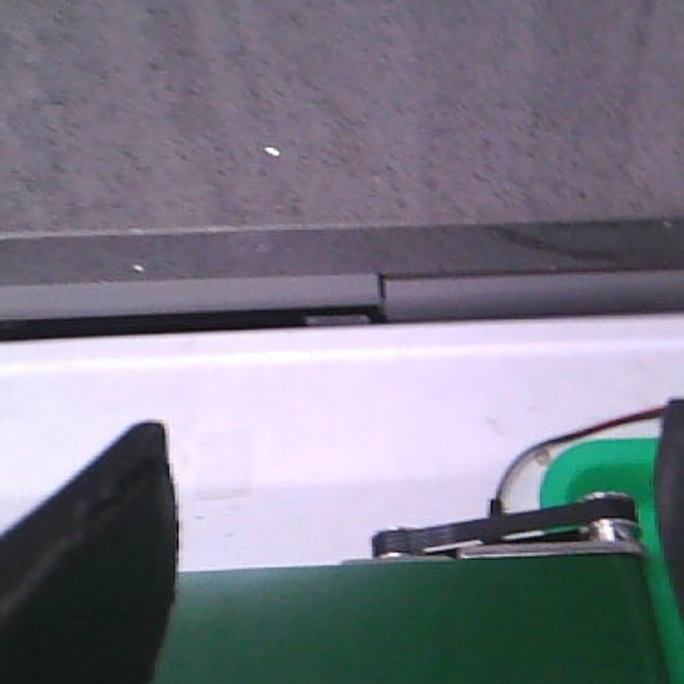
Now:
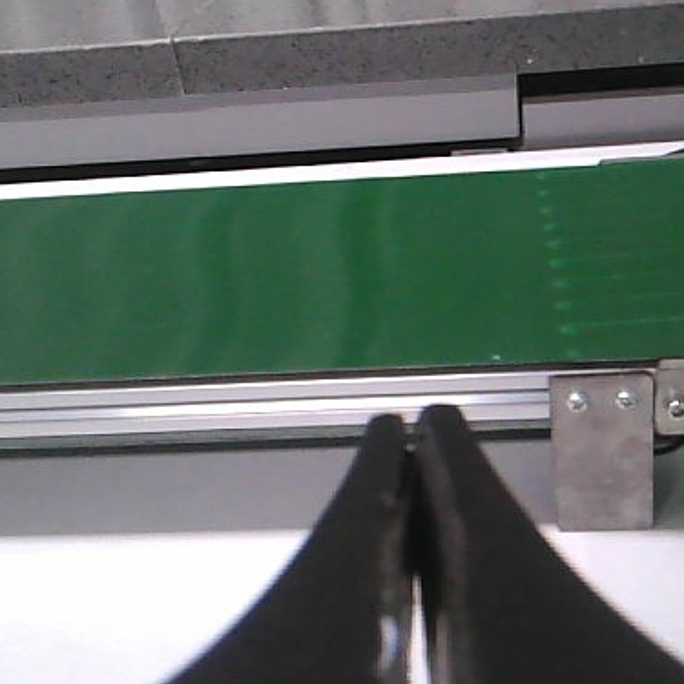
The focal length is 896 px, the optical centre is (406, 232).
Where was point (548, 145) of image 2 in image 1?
[415, 316]
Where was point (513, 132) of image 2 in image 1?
[375, 303]
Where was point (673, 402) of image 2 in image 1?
out of view
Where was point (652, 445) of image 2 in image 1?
out of view
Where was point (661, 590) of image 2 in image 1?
out of view
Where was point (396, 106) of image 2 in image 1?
[239, 286]
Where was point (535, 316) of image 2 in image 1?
out of view
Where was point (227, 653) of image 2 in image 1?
on the gripper
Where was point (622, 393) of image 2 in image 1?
out of view
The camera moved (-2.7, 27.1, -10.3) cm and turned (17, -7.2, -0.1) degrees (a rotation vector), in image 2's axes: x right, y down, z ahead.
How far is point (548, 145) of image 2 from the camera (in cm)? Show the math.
In image 1: (415, 316)
Lens distortion: small
Without the rotation = (415, 316) rotated by (-17, 7.2, 0.1) degrees = (534, 603)
Disparity in y = 603 - 145 = 458 px
Pixels from centre = 603 - 232 = 371 px
Depth = (focal length * move down - pixels from centre * move ahead) / disparity = (896 * 27.1 - 371 * (-10.3)) / 458 = (24281.6 - (-3821.3)) / 458 = 28102.9 / 458 = 61.4 cm
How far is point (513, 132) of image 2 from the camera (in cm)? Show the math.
In image 1: (375, 303)
Lens distortion: small
Without the rotation = (375, 303) rotated by (-17, 7.2, 0.1) degrees = (490, 587)
Disparity in y = 587 - 132 = 455 px
Pixels from centre = 587 - 232 = 355 px
Depth = (focal length * move down - pixels from centre * move ahead) / disparity = (896 * 27.1 - 355 * (-10.3)) / 455 = (24281.6 - (-3656.5)) / 455 = 27938.1 / 455 = 61.4 cm
